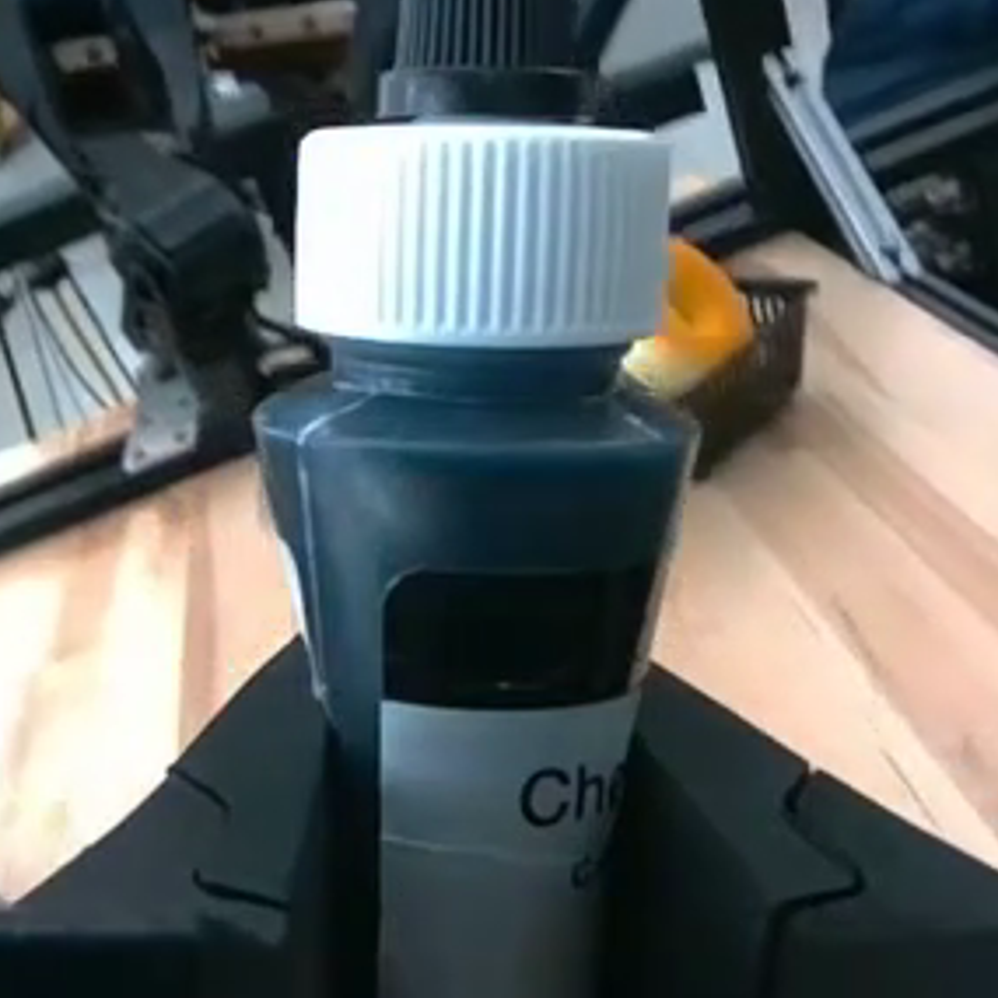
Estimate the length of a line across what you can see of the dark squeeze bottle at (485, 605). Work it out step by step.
Actual size ≈ 2.3 cm
Endpoints: (299, 605), (653, 605)
Size in pixels = 653 − 299 = 354 px
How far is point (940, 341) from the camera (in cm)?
53.3
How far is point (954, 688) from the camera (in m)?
0.36
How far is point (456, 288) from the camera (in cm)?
6.7
